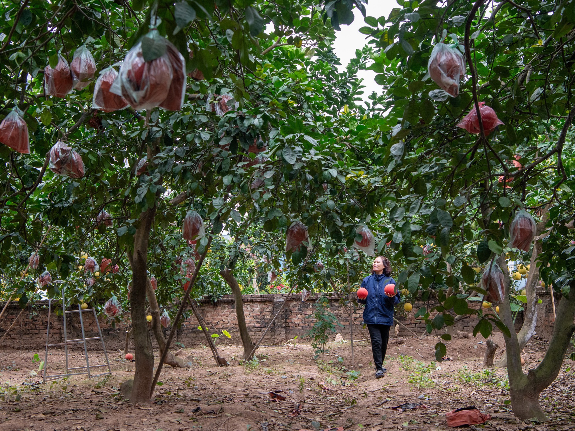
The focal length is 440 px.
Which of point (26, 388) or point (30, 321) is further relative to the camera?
point (30, 321)

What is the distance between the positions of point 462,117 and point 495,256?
0.70 meters

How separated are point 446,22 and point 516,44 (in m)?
0.76

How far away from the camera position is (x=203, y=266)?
27.6 feet

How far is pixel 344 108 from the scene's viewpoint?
152 inches

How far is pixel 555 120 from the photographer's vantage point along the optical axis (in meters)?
3.41

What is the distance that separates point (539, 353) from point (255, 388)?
5.09m

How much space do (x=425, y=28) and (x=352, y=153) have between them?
138cm

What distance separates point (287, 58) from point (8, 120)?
87.2 inches

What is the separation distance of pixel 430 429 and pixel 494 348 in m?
3.24

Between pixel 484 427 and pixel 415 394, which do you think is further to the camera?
pixel 415 394

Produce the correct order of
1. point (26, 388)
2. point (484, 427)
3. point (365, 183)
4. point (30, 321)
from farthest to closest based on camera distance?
point (30, 321)
point (26, 388)
point (484, 427)
point (365, 183)

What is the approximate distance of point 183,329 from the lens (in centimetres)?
957

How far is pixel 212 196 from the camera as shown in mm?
2570

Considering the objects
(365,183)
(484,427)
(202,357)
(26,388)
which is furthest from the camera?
(202,357)

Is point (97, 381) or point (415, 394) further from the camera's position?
point (97, 381)

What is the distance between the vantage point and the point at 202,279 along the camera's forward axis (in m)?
6.15

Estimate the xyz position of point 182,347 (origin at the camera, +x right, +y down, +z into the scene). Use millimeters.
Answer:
(-2115, 2652, 8817)

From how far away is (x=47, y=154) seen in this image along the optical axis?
98.1 inches

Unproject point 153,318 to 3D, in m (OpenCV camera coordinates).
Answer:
(-1.37, 1.05, 4.46)

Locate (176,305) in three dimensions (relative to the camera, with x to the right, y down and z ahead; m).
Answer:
(-1.69, 1.37, 6.69)

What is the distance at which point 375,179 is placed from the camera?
7.55 feet

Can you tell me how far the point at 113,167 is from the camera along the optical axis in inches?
124
